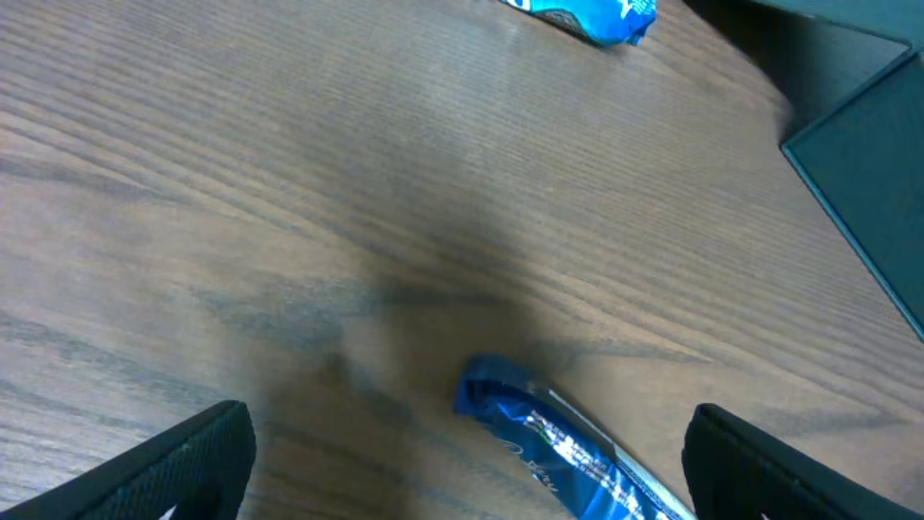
Homework: given the wrist camera view, must the robot's hand move up or down to point directly at the blue-edged packet at pixel (604, 488)? Down.
Please say if the blue-edged packet at pixel (604, 488) is on the left or right of the tool. Right.
Would the hand remain short of the blue-edged packet at pixel (604, 488) following a 10 cm forward move along its axis? Return a boolean. False
